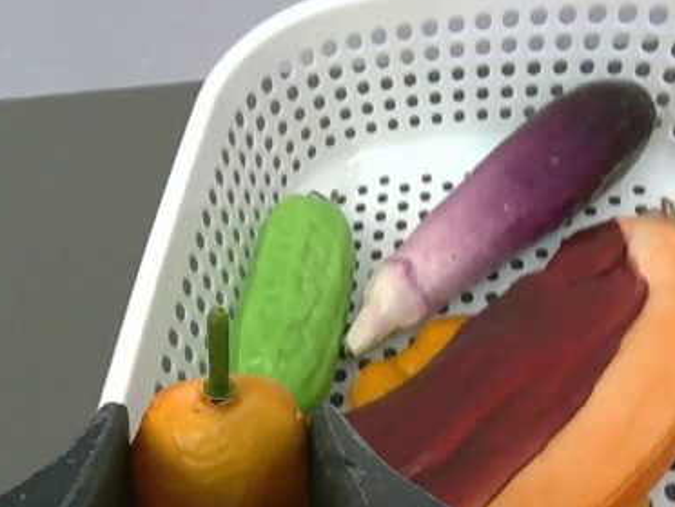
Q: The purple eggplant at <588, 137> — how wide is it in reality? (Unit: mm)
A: 38 mm, roughly.
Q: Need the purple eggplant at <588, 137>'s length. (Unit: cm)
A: It measures roughly 16.3 cm.
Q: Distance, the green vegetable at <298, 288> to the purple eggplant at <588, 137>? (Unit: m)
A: That's roughly 0.138 m.
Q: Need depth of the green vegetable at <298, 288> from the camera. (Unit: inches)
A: That's 11.5 in.
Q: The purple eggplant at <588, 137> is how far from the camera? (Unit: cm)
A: Maybe 29.7 cm.
